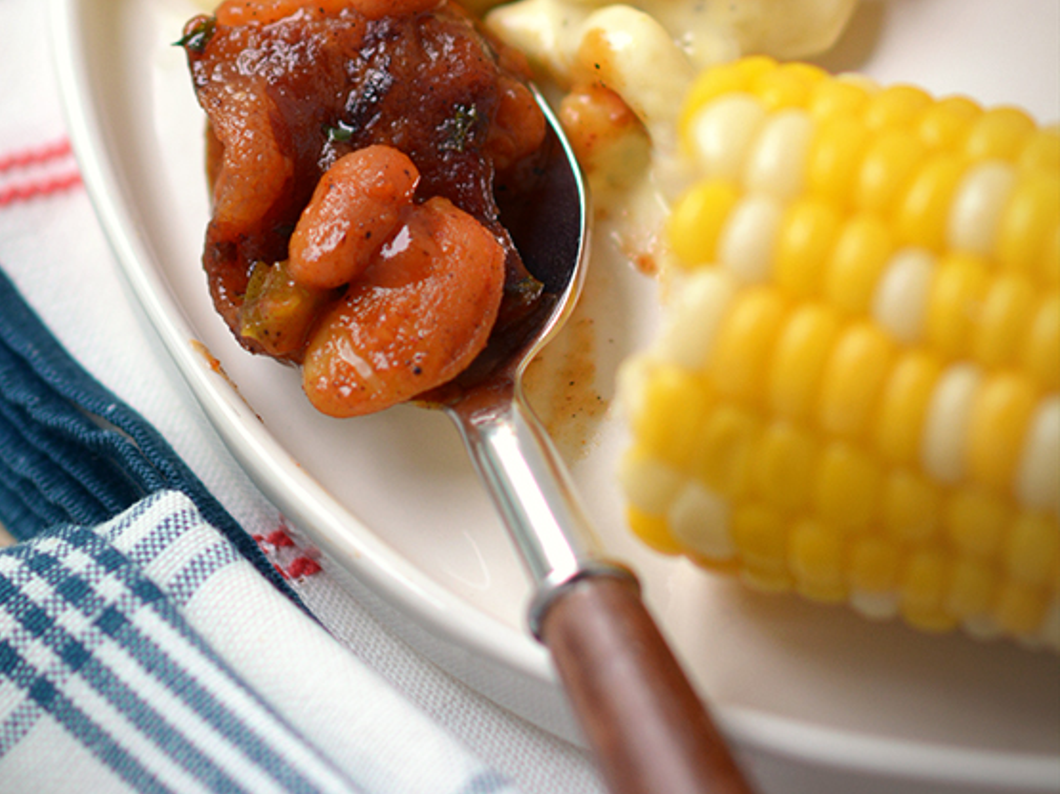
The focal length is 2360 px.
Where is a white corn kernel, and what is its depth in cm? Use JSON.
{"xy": [950, 422], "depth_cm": 19.2}
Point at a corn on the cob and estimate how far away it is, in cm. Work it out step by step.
Pixel: (860, 350)
Endpoints: (820, 71), (913, 625)
Size in pixels = √((913 − 820)² + (625 − 71)²) = 562 px
Actual size ≈ 4.7 cm
Depth = focal length × actual size ÷ size in pixels = 2360 × 4.7 ÷ 562 = 19.7 cm
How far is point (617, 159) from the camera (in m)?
0.24
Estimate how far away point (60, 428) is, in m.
0.24
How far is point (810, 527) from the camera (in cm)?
19.9
